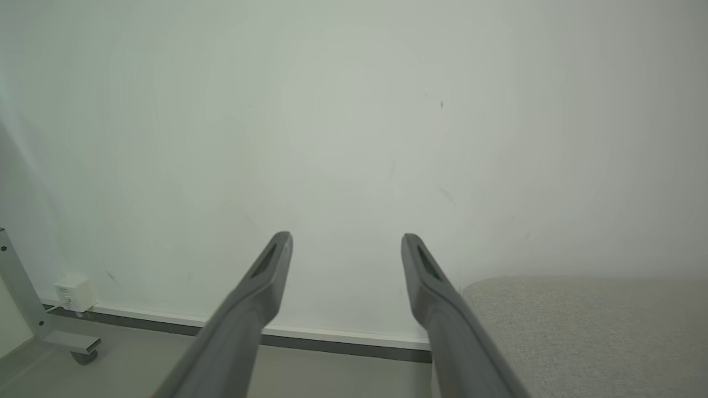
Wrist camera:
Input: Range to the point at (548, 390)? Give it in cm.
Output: 24.6 cm
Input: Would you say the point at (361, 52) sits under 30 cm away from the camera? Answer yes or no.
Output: no
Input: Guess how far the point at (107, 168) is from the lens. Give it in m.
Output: 0.644 m
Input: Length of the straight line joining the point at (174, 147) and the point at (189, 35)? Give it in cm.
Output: 22.4 cm
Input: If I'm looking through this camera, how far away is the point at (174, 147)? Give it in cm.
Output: 60.1 cm
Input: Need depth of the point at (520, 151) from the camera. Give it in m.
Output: 0.494 m
